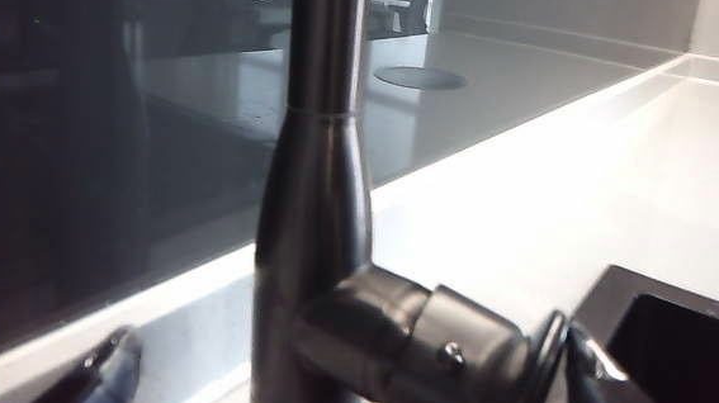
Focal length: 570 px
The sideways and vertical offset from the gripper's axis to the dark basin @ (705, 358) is 19.0 centimetres to the right and 21.8 centimetres down.
